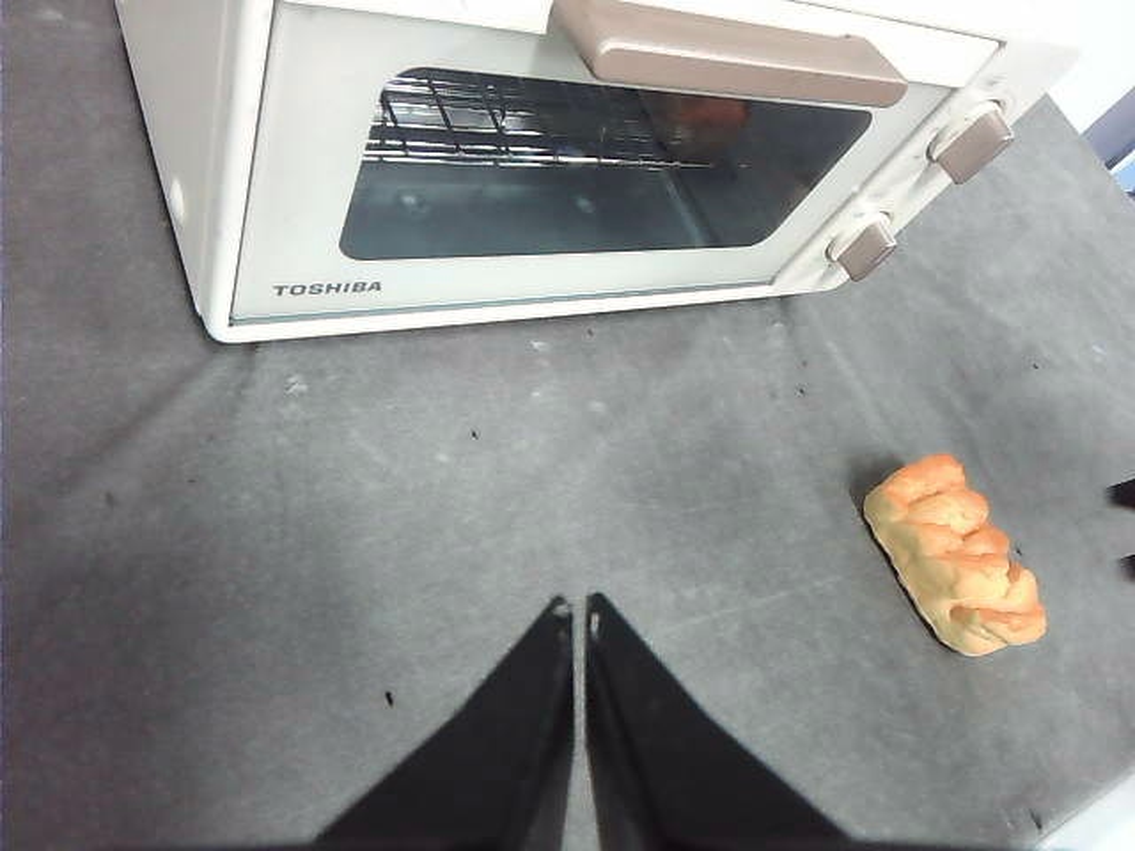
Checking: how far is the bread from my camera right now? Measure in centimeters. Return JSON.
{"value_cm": 41.2}
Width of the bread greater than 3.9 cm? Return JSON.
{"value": true}
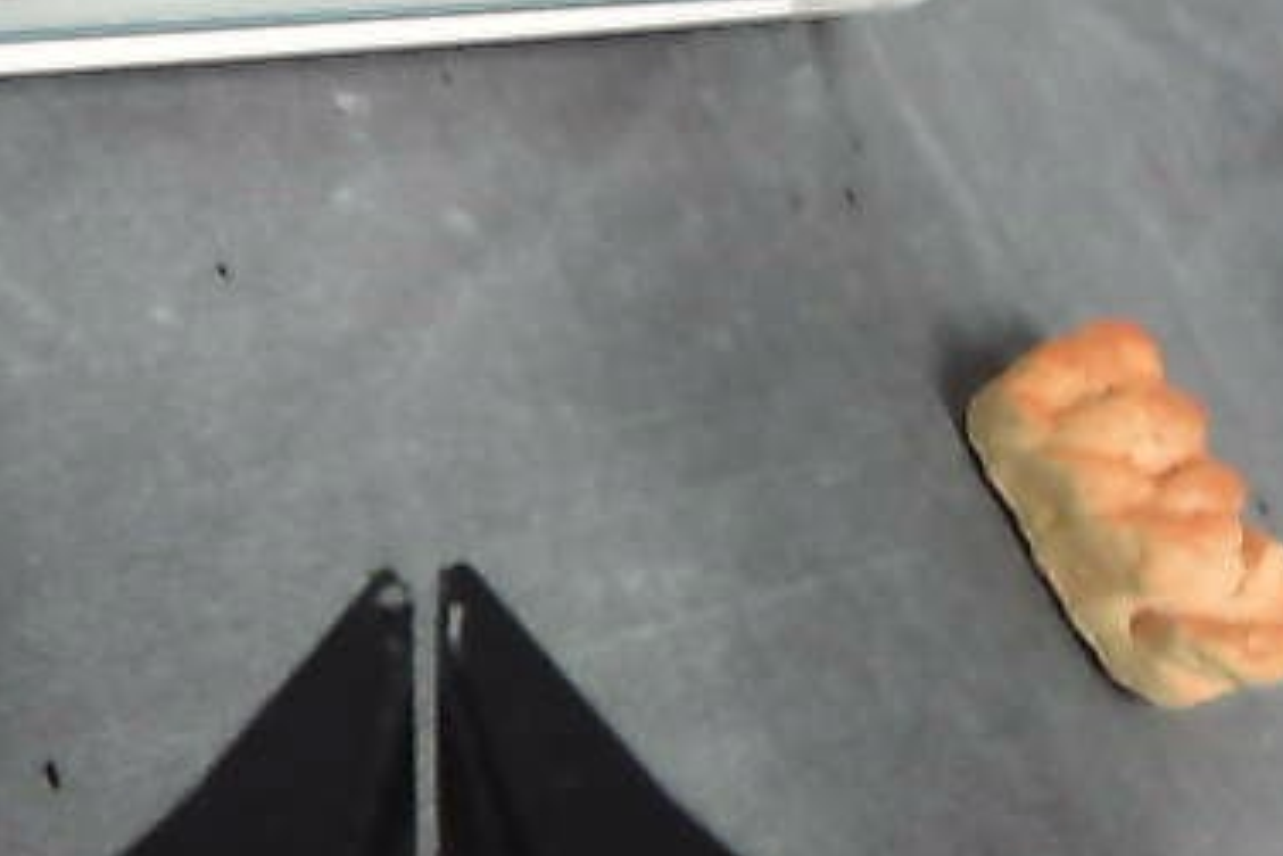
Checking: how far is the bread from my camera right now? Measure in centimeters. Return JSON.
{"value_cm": 41.1}
